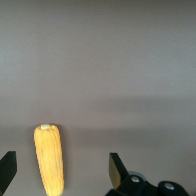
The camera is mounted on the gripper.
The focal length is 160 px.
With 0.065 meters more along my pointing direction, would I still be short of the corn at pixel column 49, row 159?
yes

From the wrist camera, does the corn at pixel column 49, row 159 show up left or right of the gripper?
left

